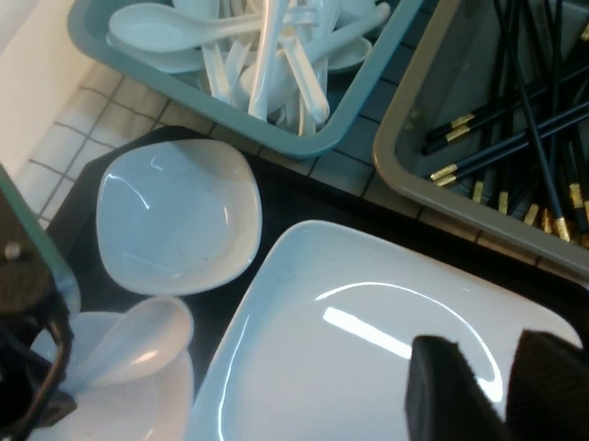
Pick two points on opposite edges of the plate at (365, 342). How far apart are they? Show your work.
Physical size: about 24.4 cm
Opposite edges: (227, 330), (576, 330)
Size in pixels = 576 - 227 = 349 px
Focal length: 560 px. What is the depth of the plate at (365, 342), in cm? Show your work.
Distance from the camera = focal length * physical size / size in pixels = 560 * 24.4 / 349 = 39.2 cm
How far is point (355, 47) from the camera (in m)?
0.454
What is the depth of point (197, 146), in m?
0.446
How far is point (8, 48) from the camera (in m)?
0.516
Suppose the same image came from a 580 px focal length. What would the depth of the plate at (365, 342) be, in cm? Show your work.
Distance from the camera = focal length * physical size / size in pixels = 580 * 24.4 / 349 = 40.6 cm
